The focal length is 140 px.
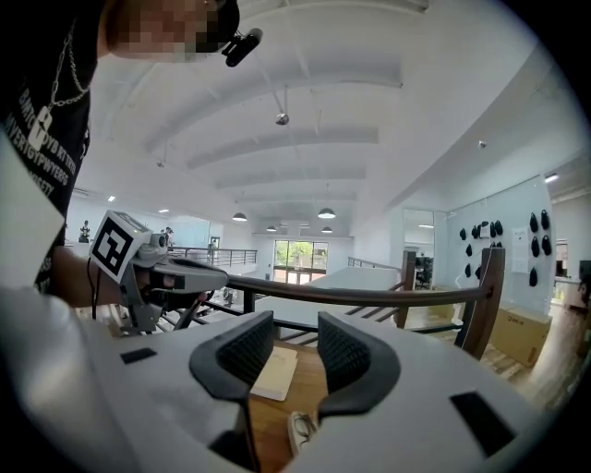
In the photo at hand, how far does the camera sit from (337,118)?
6.970 feet

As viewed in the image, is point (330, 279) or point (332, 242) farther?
point (332, 242)

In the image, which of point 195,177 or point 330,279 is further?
point 195,177

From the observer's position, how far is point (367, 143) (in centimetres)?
254.4

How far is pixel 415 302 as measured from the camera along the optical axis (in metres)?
0.527

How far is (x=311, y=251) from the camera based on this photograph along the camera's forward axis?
5.611 m

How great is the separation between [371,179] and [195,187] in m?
5.817

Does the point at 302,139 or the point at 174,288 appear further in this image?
the point at 302,139

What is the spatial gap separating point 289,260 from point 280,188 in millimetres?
2862

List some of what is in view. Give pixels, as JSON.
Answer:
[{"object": "case", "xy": [275, 374]}]

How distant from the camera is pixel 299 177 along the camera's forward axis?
4.152 m

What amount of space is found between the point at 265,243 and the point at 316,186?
10.077ft

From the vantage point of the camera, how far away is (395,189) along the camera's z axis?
75.42 inches

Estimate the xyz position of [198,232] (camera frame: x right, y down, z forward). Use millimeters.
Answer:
(-3794, -323, 4795)

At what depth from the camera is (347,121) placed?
7.077 ft

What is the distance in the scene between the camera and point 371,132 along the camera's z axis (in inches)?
90.92

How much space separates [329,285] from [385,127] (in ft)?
9.989

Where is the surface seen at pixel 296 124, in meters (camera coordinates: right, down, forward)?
(0.030, -2.377, 2.364)
